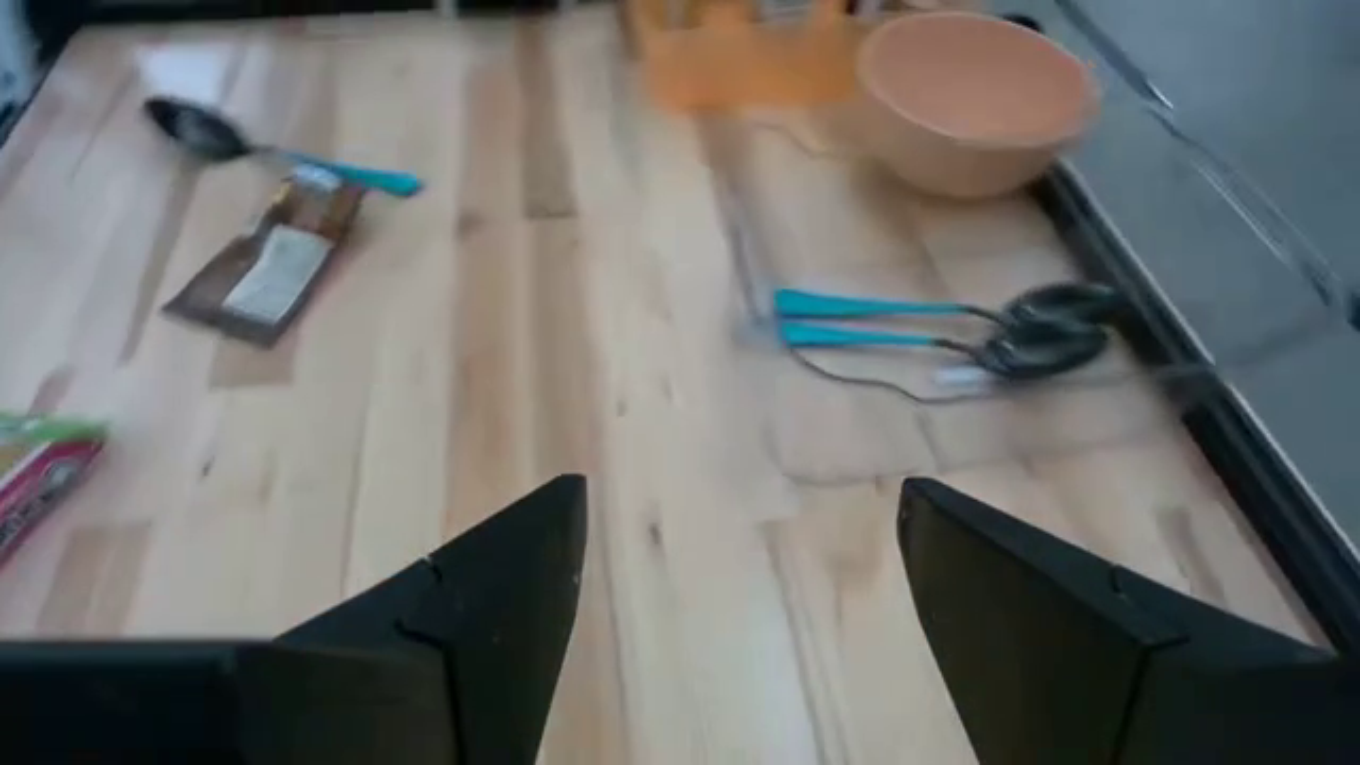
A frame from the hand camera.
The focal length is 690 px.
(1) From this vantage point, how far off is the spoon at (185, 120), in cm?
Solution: 48.1 centimetres
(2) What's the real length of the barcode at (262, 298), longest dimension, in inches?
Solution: 2.6 inches
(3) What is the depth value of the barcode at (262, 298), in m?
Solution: 0.415 metres
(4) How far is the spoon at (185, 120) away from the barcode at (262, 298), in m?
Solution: 0.178 metres
